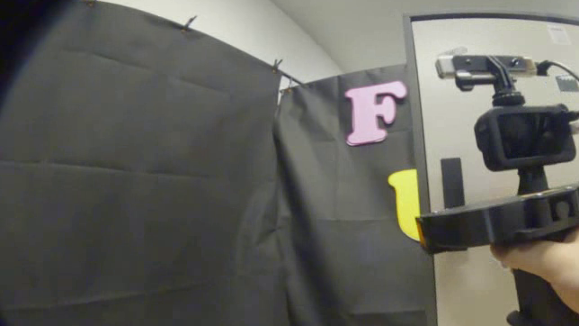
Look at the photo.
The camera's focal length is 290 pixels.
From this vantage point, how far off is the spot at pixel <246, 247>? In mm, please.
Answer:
Measured from the camera, the spot at pixel <246, 247> is 1148 mm away.
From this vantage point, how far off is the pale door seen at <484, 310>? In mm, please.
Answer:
Measured from the camera, the pale door seen at <484, 310> is 316 mm away.
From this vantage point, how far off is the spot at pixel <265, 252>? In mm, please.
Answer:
Measured from the camera, the spot at pixel <265, 252> is 1190 mm away.
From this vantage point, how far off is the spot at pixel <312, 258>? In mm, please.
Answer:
Measured from the camera, the spot at pixel <312, 258> is 1147 mm away.
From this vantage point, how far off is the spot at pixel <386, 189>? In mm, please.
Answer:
Measured from the camera, the spot at pixel <386, 189> is 1117 mm away.
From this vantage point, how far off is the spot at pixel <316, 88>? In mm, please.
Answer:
Measured from the camera, the spot at pixel <316, 88> is 1505 mm away.
